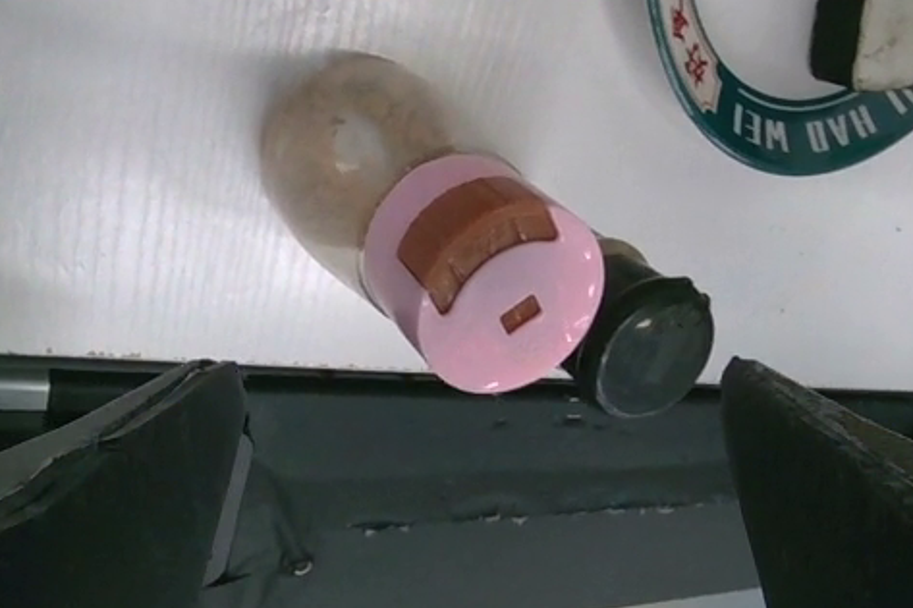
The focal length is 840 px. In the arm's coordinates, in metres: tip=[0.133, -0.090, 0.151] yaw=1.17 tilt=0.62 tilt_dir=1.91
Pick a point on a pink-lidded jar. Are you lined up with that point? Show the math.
Pink-lidded jar: pixel (410, 211)
Spot straight below the gripper: (394, 284)
Error right in the image ≈ 0.008 m
Error up in the image ≈ 0.011 m
Image right, in the arm's axes = (cos(yaw), sin(yaw)) = (cos(1.17), sin(1.17)) = (0.390, 0.921)
Image up, in the arm's axes = (-sin(yaw), cos(yaw)) = (-0.921, 0.390)
Move = error right · image right + error up · image up = 0.008 · (0.390, 0.921) + 0.011 · (-0.921, 0.390) = (-0.007, 0.012) m
New position = tip + move = (0.133, -0.090) + (-0.007, 0.012) = (0.126, -0.078) m
Distance to move = √((-0.007)² + 0.012²) = 0.014 m
Lined up (within 0.02 m)? 0.014 < 0.02, so yes
